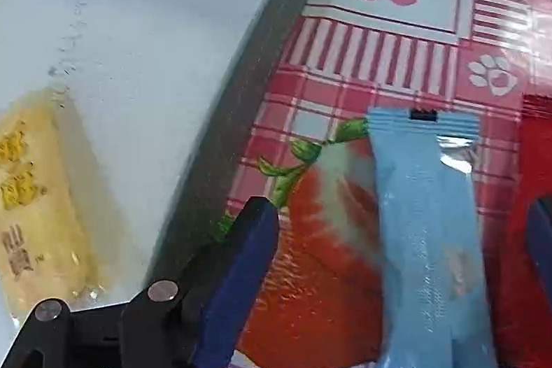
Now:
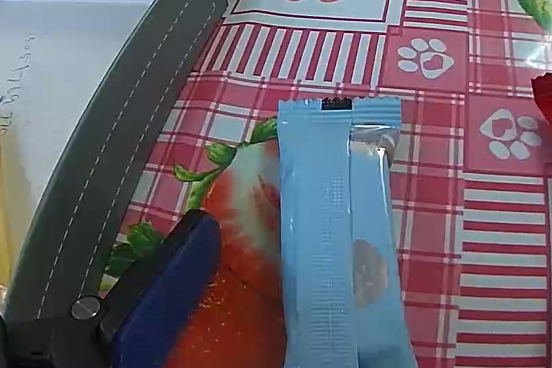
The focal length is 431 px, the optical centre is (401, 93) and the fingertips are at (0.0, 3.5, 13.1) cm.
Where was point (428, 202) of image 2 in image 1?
[495, 208]
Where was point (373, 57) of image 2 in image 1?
[447, 69]
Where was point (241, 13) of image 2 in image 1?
[315, 6]
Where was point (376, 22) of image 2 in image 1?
[448, 33]
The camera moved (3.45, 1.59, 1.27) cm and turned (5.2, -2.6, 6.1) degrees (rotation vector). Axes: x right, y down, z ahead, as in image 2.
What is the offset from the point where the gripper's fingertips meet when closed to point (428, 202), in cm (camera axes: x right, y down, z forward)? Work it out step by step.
In image 1: (495, 208)
Lens distortion: small
Without the rotation = (495, 208) rotated by (-5.2, 2.6, -6.1) degrees = (533, 240)
Disparity in x = 533 − 428 = 105 px
Pixels from centre = 533 − 401 = 132 px
Depth = (focal length × move right − pixels from centre × move ahead) ÷ disparity = (431 × 3.45 − 132 × 1.27) ÷ 105 = (1486.95 − 167.64) ÷ 105 = 1319.31 ÷ 105 = 12.6 cm
Right of the camera = (x − centre x) × depth ÷ focal length = (428 − 401) × 12.6 ÷ 431 = 0.8 cm
Down from the camera = (y − centre y) × depth ÷ focal length = (202 − 93) × 12.6 ÷ 431 = 3.2 cm
Offset = (right, down, depth) − fingertips = (0.8, 3.2, 12.6) − (0.0, 3.5, 13.1) = (0.8, -0.3, -0.5) cm
Is that point where the fingertips would close? yes
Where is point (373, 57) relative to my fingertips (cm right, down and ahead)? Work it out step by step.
In image 1: (447, 69)
Lens distortion: small
Without the rotation = (447, 69) rotated by (-5.2, 2.6, -6.1) degrees = (466, 102)
Disparity in x = 466 − 373 = 93 px
Pixels from centre = 466 − 401 = 65 px
Depth = (focal length × move right − pixels from centre × move ahead) ÷ disparity = (431 × 3.45 − 65 × 1.27) ÷ 93 = (1486.95 − 82.55) ÷ 93 = 1404.4 ÷ 93 = 15.1 cm
Right of the camera = (x − centre x) × depth ÷ focal length = (373 − 401) × 15.1 ÷ 431 = -1.0 cm
Down from the camera = (y − centre y) × depth ÷ focal length = (57 − 93) × 15.1 ÷ 431 = -1.3 cm
Offset = (right, down, depth) − fingertips = (-1.0, -1.3, 15.1) − (0.0, 3.5, 13.1) = (-1.0, -4.8, 2.0) cm
Is that point where the fingertips would close? no
